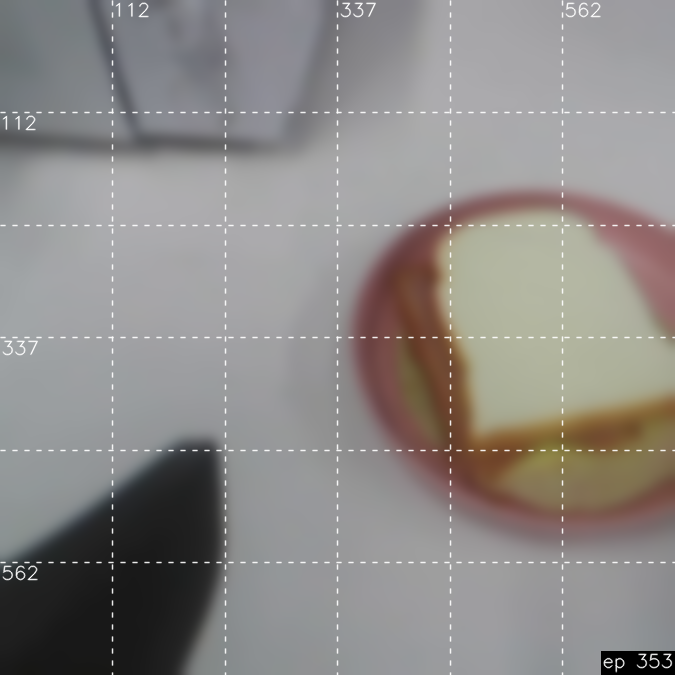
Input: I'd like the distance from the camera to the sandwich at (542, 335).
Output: 15.0 in
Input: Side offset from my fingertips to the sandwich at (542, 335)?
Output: Right 1.9 in
